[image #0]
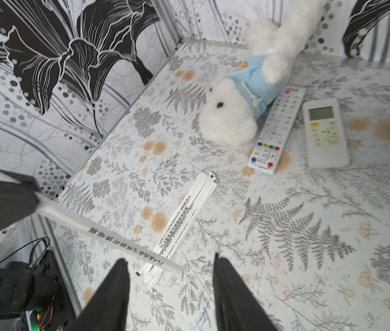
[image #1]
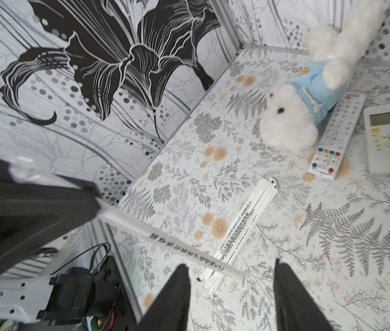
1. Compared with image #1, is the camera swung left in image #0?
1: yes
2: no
2
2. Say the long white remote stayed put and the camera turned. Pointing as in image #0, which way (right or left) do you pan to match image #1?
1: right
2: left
2
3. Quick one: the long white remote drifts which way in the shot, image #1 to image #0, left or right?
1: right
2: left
2
